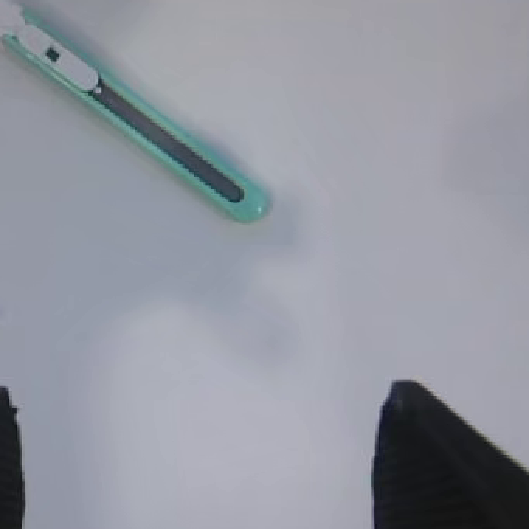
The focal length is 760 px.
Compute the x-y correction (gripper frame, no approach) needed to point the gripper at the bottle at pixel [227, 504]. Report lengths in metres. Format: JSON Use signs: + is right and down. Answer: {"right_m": null, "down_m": null}
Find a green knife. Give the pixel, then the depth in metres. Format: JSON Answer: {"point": [126, 109], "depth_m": 0.284}
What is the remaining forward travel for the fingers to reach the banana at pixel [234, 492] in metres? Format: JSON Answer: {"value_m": null}
